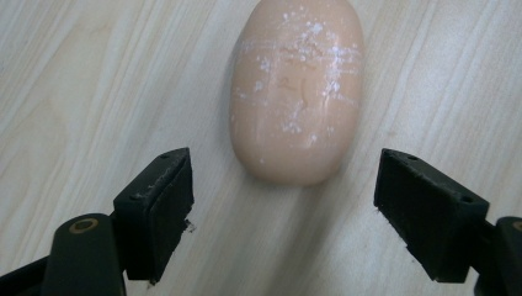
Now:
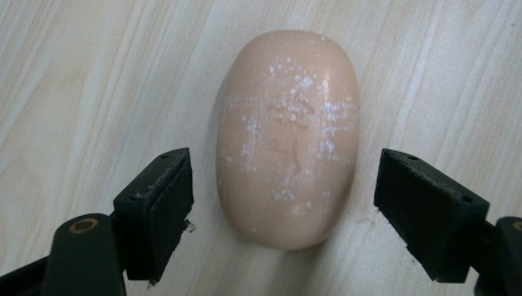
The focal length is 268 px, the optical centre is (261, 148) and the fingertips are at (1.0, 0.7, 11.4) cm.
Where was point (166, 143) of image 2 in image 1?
[183, 91]
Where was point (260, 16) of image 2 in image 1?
out of view
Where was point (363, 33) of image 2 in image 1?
out of view
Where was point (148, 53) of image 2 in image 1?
[171, 9]
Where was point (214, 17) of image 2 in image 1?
out of view
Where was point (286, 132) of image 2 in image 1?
[296, 71]
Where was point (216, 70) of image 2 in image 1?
[232, 27]
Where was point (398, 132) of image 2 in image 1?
[399, 89]
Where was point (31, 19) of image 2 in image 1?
out of view
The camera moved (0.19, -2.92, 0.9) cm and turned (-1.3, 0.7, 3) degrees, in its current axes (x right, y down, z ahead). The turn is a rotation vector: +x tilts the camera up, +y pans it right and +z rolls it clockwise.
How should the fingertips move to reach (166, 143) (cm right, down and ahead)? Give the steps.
Same point in image 1: (183, 91)
Lens distortion: small
Without the rotation = (183, 91) rotated by (1.3, -0.7, -3) degrees = (176, 89)
Parallax in y = 89 - 143 = -54 px
Pixels from centre = 89 - 148 = -59 px
Depth = (focal length * move down - pixels from centre * move ahead) / parallax = (268 * (-2.92) - (-59) * 0.9) / (-54) = (-782.56 - (-53.1)) / (-54) = -729.46 / (-54) = 13.5 cm
Right of the camera = (x - centre x) * depth / focal length = (166 - 261) * 13.5 / 268 = -4.8 cm
Down from the camera = (y - centre y) * depth / focal length = (143 - 148) * 13.5 / 268 = -0.3 cm
From the fingertips = (right, down, depth) - fingertips = (-4.8, -0.3, 13.5) - (1.0, 0.7, 11.4) = (-5.8, -1.0, 2.1) cm
Between the fingers? no
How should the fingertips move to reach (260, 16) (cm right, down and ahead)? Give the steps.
Same point in image 1: out of view, so can't triangulate
Estimated depth: about 13.3 cm
Right of the camera = (x - centre x) * depth / focal length = (260 - 261) * 13.3 / 268 = 0.0 cm
Down from the camera = (y - centre y) * depth / focal length = (16 - 148) * 13.3 / 268 = -6.6 cm
From the fingertips = (right, down, depth) - fingertips = (0.0, -6.6, 13.3) - (1.0, 0.7, 11.4) = (-1.0, -7.3, 1.9) cm
Between the fingers? no
